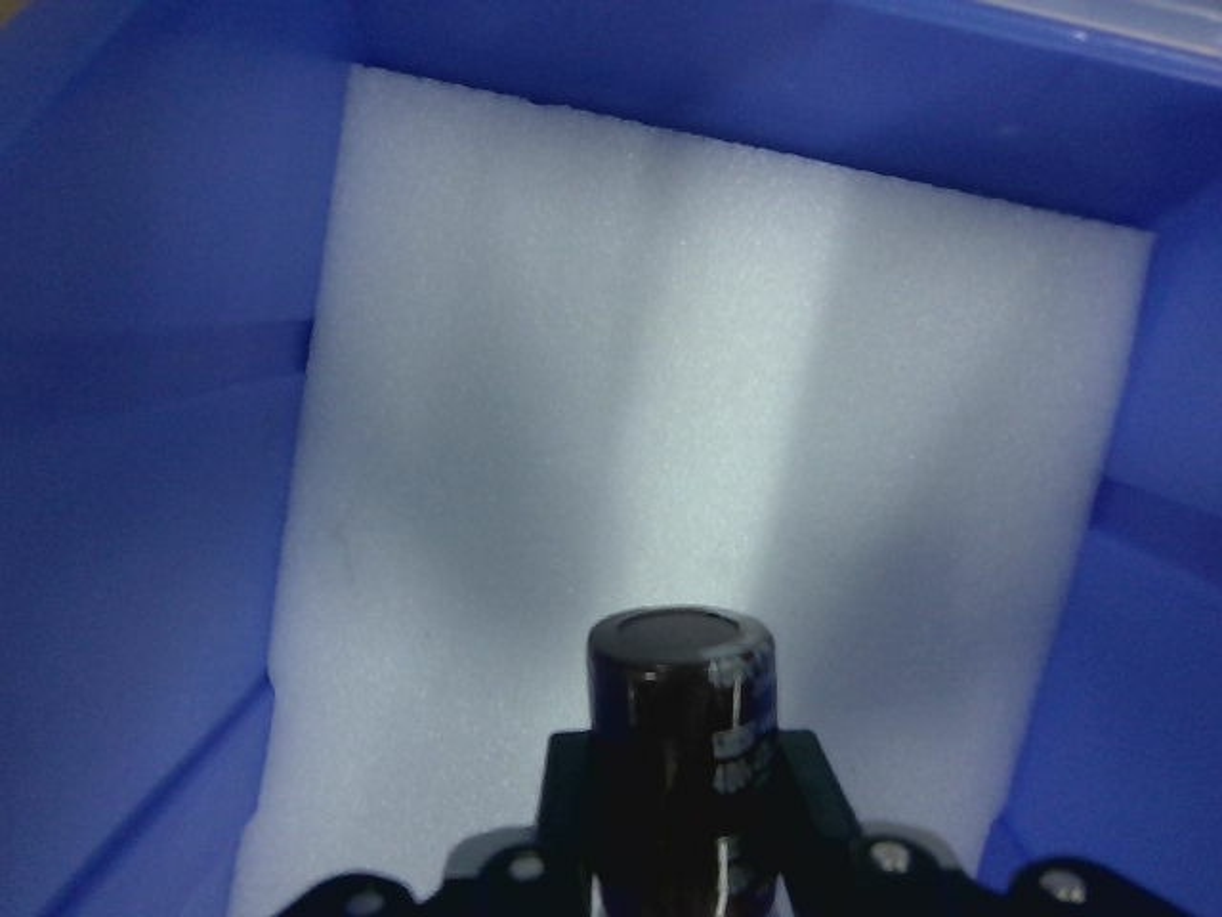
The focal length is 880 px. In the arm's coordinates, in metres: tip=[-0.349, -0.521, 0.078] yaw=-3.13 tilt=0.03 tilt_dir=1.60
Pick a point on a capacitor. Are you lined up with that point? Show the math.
Capacitor: at (684, 734)
Where the gripper would land: (682, 784)
Error right in the picture ≈ -0.001 m
Error up in the picture ≈ 0.022 m
Picture right, in the arm's axes = (cos(yaw), sin(yaw)) = (cos(-3.13), sin(-3.13)) = (-1.000, -0.012)
Picture up, in the arm's axes = (-sin(yaw), cos(yaw)) = (0.012, -1.000)
Move = error right * picture right + error up * picture up = -0.001 * (-1.000, -0.012) + 0.022 * (0.012, -1.000) = (0.001, -0.022) m
Goal = tip + move = (-0.349, -0.521) + (0.001, -0.022) = (-0.348, -0.543) m
Distance to move = sqrt(0.001^2 + (-0.022)^2) = 0.022 m
Lined up (within 0.02 m)? 0.022 >= 0.02, so no
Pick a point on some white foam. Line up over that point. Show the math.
White foam: at (631, 346)
Where the gripper would land: (682, 784)
Error right in the picture ≈ -0.007 m
Error up in the picture ≈ 0.079 m
Picture right, in the arm's axes = (cos(yaw), sin(yaw)) = (cos(-3.13), sin(-3.13)) = (-1.000, -0.012)
Picture up, in the arm's axes = (-sin(yaw), cos(yaw)) = (0.012, -1.000)
Move = error right * picture right + error up * picture up = -0.007 * (-1.000, -0.012) + 0.079 * (0.012, -1.000) = (0.008, -0.079) m
Goal = tip + move = (-0.349, -0.521) + (0.008, -0.079) = (-0.341, -0.600) m
Distance to move = sqrt(0.008^2 + (-0.079)^2) = 0.079 m
Already lined up (within 0.02 m)? 0.079 >= 0.02, so no
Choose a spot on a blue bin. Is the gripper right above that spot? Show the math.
Blue bin: at (153, 383)
Where the gripper would land: (682, 784)
Error right in the picture ≈ -0.090 m
Error up in the picture ≈ 0.074 m
Picture right, in the arm's axes = (cos(yaw), sin(yaw)) = (cos(-3.13), sin(-3.13)) = (-1.000, -0.012)
Picture up, in the arm's axes = (-sin(yaw), cos(yaw)) = (0.012, -1.000)
Move = error right * picture right + error up * picture up = -0.090 * (-1.000, -0.012) + 0.074 * (0.012, -1.000) = (0.091, -0.073) m
Goal = tip + move = (-0.349, -0.521) + (0.091, -0.073) = (-0.258, -0.594) m
Distance to move = sqrt(0.091^2 + (-0.073)^2) = 0.117 m
Lined up (within 0.02 m)? 0.117 >= 0.02, so no
